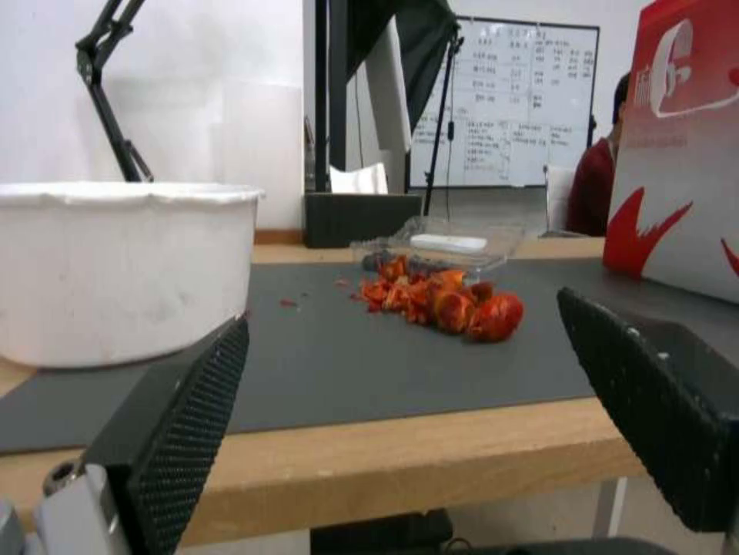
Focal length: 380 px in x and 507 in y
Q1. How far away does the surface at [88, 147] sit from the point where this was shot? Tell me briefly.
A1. Depth: 701 mm.

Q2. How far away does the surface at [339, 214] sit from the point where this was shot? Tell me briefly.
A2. Depth: 693 mm.

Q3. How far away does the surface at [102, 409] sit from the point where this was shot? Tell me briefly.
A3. Depth: 216 mm.

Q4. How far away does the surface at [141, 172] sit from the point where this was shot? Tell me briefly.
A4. Depth: 605 mm.

